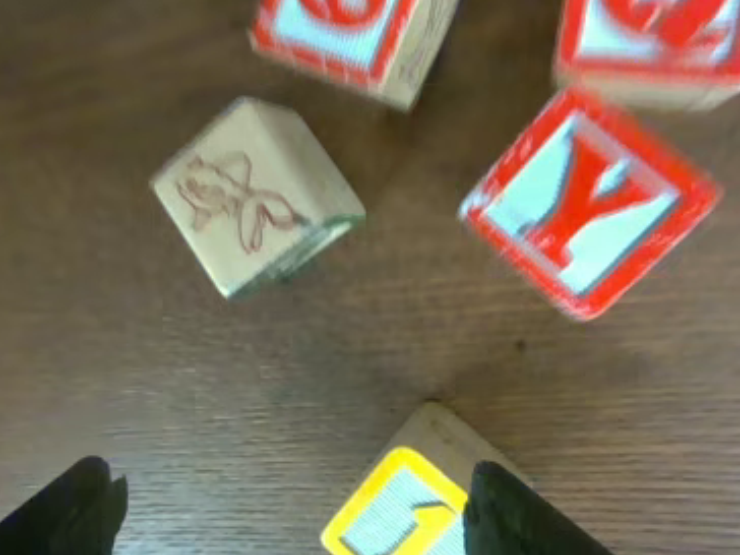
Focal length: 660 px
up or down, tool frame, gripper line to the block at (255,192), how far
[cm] up: 2.3
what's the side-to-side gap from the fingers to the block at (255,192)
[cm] left: 0.7
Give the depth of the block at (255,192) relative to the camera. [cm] 14.4
